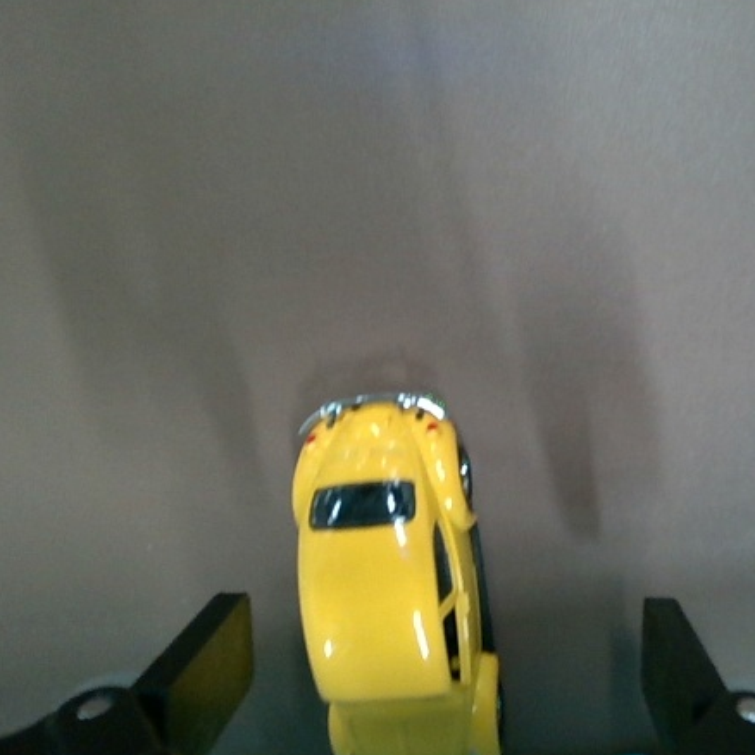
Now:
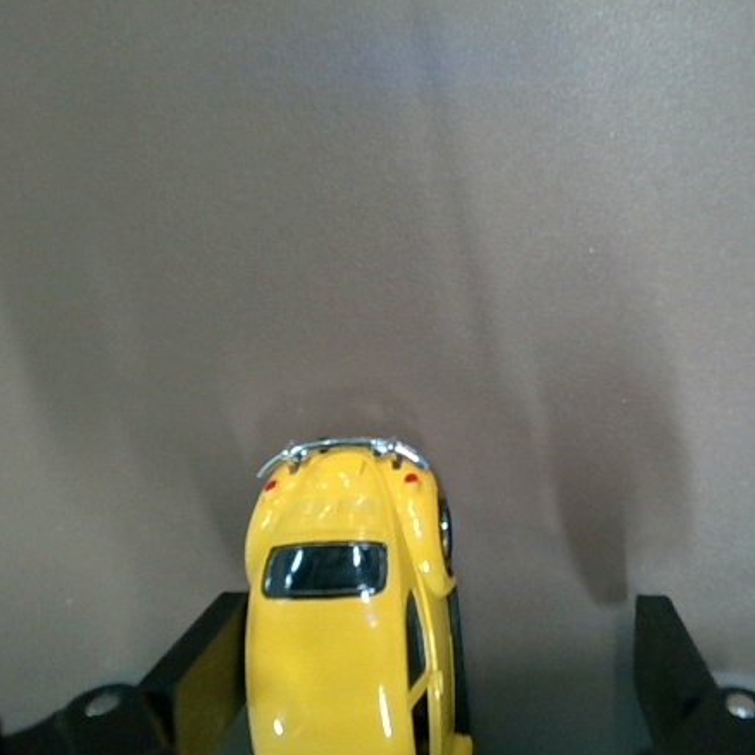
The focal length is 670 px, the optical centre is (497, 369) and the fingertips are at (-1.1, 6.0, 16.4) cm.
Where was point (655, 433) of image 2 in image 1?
[658, 390]
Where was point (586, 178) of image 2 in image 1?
[599, 164]
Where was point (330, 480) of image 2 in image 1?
[362, 431]
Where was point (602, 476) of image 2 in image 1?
[600, 430]
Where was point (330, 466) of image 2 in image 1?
[362, 419]
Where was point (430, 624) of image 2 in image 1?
[455, 552]
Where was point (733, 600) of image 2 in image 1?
[735, 538]
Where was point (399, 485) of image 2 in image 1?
[422, 433]
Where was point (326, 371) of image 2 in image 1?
[354, 337]
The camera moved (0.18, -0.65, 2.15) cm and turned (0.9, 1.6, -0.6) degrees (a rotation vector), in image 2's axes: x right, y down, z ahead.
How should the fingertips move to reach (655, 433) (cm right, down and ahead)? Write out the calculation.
Same point in image 1: (658, 390)
Lens distortion: small
Corrected for the turn = (658, 390) rotated by (-0.9, -1.6, 0.6) degrees = (638, 402)
Shift in y = 402 - 433 = -31 px
Pixels from centre = 402 - 369 = 33 px
Depth = (focal length * move down - pixels from centre * move ahead) / shift = (670 * (-0.65) - 33 * 2.15) / (-31) = (-435.5 - 70.95) / (-31) = -506.45 / (-31) = 16.3 cm
Right of the camera = (x - centre x) * depth / focal length = (655 - 497) * 16.3 / 670 = 3.8 cm
Down from the camera = (y - centre y) * depth / focal length = (433 - 369) * 16.3 / 670 = 1.6 cm
Offset = (right, down, depth) - fingertips = (3.8, 1.6, 16.3) - (-1.1, 6.0, 16.4) = (4.9, -4.4, -0.1) cm
Is that point where the fingertips would close? no
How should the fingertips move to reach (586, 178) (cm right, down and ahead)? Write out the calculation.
Same point in image 1: (599, 164)
Lens distortion: small
Corrected for the turn = (599, 164) rotated by (-0.9, -1.6, 0.6) degrees = (582, 177)
Shift in x = 582 - 586 = -4 px, too small to triangulate
Depth by eye: about 15.6 cm
Right of the camera = (x - centre x) * depth / focal length = (586 - 497) * 15.6 / 670 = 2.1 cm
Down from the camera = (y - centre y) * depth / focal length = (178 - 369) * 15.6 / 670 = -4.4 cm
Offset = (right, down, depth) - fingertips = (2.1, -4.4, 15.6) - (-1.1, 6.0, 16.4) = (3.2, -10.4, -0.8) cm
Is that point where the fingertips would close? no
